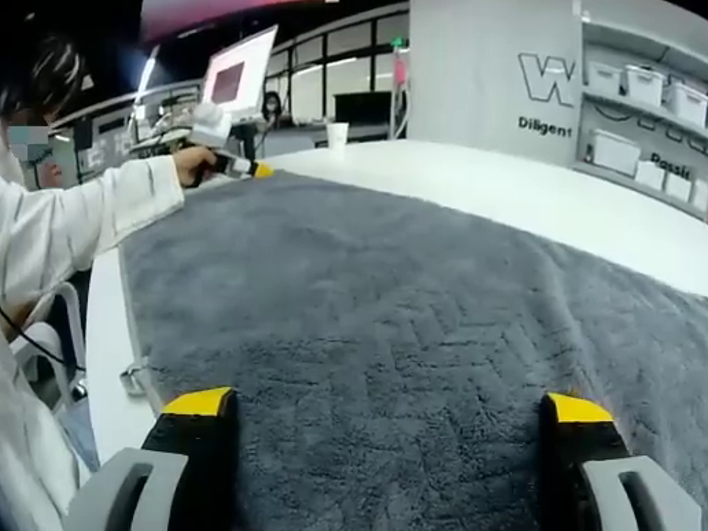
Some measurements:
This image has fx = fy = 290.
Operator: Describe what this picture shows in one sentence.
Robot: A gripper with two yellow-tipped jaws is over a grey cloth spread on a white table, while a person in a white top reaches in from the left holding another yellow-tipped device.
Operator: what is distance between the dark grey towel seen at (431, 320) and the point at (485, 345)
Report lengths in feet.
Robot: 0.1 ft
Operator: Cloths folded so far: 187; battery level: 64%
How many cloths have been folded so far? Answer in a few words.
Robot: 187 cloths
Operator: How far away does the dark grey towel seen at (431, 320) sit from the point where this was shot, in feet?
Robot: 0.5 ft
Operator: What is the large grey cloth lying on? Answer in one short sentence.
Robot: The grey cloth is on a white table.
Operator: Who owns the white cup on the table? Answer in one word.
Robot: Unknown
